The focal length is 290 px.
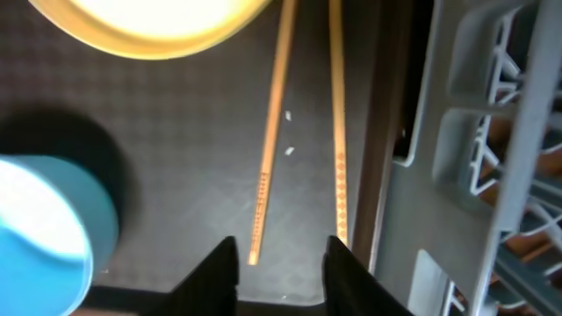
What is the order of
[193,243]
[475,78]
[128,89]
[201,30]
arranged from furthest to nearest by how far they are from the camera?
[193,243] → [128,89] → [201,30] → [475,78]

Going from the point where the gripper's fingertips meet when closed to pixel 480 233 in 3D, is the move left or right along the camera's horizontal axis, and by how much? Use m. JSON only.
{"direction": "right", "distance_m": 0.077}

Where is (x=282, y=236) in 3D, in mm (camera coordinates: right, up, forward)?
(3, -60, 213)

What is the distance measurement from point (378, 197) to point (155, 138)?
16.0 cm

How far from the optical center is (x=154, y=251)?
226 mm

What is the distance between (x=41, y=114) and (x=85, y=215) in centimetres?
9.0

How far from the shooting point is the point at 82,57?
195 mm

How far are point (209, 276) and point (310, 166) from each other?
0.139 metres

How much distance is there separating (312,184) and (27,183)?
21.5 cm

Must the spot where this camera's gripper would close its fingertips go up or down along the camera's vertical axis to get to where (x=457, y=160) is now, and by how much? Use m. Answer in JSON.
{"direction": "up", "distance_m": 0.033}

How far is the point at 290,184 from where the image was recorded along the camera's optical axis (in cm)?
20.3

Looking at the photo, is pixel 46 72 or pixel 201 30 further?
pixel 46 72

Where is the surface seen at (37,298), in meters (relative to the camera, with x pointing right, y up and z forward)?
(-0.177, -0.104, 0.207)

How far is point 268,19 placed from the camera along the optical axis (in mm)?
179

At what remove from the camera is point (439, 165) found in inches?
5.47

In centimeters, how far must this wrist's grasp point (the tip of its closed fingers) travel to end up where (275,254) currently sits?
12.9

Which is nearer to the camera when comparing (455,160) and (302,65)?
(455,160)

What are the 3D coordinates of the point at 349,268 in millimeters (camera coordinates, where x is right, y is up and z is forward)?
(18, -28, 71)

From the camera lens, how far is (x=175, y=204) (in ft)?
0.705

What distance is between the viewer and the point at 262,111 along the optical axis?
0.193 metres

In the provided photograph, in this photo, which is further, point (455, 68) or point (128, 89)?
point (128, 89)

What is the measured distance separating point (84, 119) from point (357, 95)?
19.4cm

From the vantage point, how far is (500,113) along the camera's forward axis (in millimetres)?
102

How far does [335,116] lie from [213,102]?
0.269 ft

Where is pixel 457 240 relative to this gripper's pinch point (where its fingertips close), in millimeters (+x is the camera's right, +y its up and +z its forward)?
(77, -1, 26)

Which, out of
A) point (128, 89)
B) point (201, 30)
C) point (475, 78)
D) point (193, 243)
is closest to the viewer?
point (475, 78)

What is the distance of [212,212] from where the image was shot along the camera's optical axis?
0.701ft
